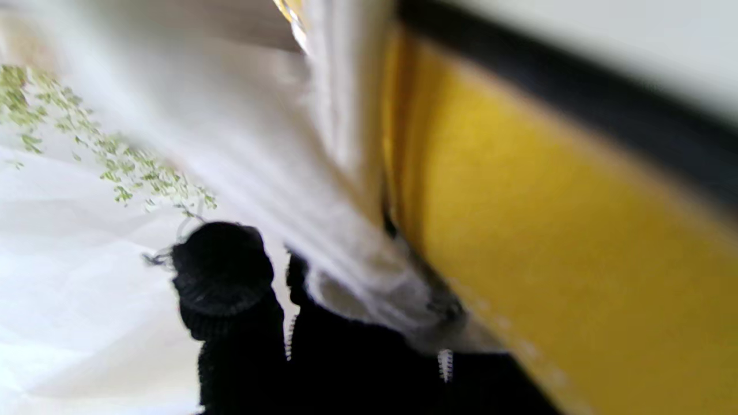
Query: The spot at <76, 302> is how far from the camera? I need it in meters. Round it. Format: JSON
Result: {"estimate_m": 0.38}
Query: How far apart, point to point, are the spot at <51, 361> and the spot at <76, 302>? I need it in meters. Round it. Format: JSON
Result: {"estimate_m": 0.08}
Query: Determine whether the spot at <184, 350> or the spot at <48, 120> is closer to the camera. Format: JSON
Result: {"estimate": "spot at <48, 120>"}
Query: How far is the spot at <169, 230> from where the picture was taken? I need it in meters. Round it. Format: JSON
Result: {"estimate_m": 0.41}
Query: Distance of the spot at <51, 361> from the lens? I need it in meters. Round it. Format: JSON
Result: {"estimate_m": 0.37}
